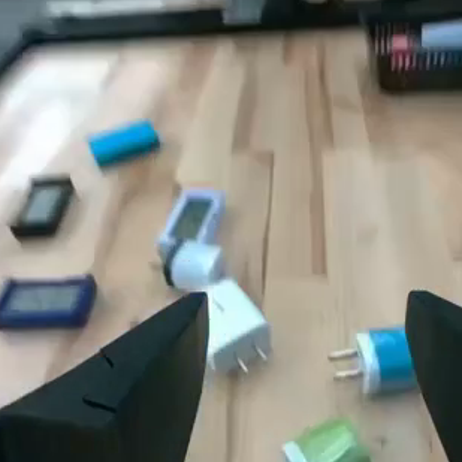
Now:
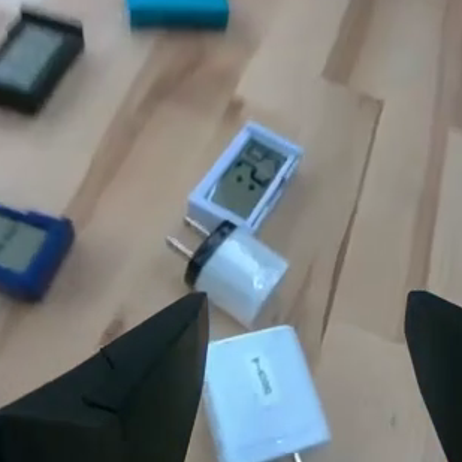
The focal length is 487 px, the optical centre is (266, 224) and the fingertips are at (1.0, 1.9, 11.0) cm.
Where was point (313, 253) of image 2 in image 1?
[246, 248]
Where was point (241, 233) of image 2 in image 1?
[190, 244]
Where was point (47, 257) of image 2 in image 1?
[82, 300]
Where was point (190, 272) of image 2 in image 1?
[167, 276]
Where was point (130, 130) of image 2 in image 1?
[113, 225]
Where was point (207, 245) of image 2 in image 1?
[170, 256]
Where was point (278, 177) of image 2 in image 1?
[211, 213]
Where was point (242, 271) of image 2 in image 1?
[193, 260]
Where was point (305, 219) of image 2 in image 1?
[237, 232]
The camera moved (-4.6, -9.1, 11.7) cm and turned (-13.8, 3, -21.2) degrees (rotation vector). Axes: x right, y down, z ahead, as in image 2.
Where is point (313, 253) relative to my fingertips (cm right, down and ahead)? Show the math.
In image 1: (246, 248)
Lens distortion: small
Without the rotation = (246, 248) rotated by (13.8, -3, 21.2) degrees = (235, 118)
Parallax in y = 118 - 253 = -135 px
Pixels from centre = 118 - 224 = -106 px
Depth = (focal length * move down - pixels from centre * move ahead) / parallax = (487 * (-9.1) - (-106) * 11.7) / (-135) = (-4431.7 - (-1240.2)) / (-135) = -3191.5 / (-135) = 23.6 cm
Right of the camera = (x - centre x) * depth / focal length = (313 - 266) * 23.6 / 487 = 2.3 cm
Down from the camera = (y - centre y) * depth / focal length = (253 - 224) * 23.6 / 487 = 1.4 cm
From the fingertips = (right, down, depth) - fingertips = (2.3, 1.4, 23.6) - (1.0, 1.9, 11.0) = (1.3, -0.5, 12.6) cm
If I closed now, would that point be between the fingertips? no
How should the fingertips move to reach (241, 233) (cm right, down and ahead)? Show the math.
In image 1: (190, 244)
Lens distortion: small
Without the rotation = (190, 244) rotated by (13.8, -3, 21.2) degrees = (182, 93)
Parallax in y = 93 - 233 = -140 px
Pixels from centre = 93 - 224 = -131 px
Depth = (focal length * move down - pixels from centre * move ahead) / parallax = (487 * (-9.1) - (-131) * 11.7) / (-140) = (-4431.7 - (-1532.7)) / (-140) = -2899 / (-140) = 20.7 cm
Right of the camera = (x - centre x) * depth / focal length = (241 - 266) * 20.7 / 487 = -1.1 cm
Down from the camera = (y - centre y) * depth / focal length = (233 - 224) * 20.7 / 487 = 0.4 cm
From the fingertips = (right, down, depth) - fingertips = (-1.1, 0.4, 20.7) - (1.0, 1.9, 11.0) = (-2.1, -1.5, 9.7) cm
If I closed now, would that point be between the fingertips? no
